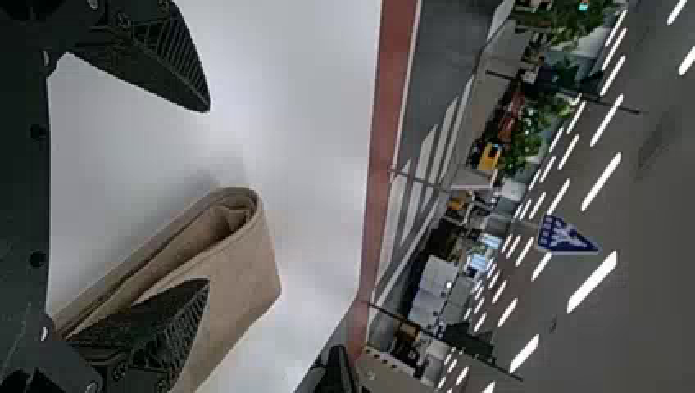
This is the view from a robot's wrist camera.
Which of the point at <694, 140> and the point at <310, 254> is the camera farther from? The point at <694, 140>
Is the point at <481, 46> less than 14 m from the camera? Yes
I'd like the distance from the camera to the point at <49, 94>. Roughly 0.19 m
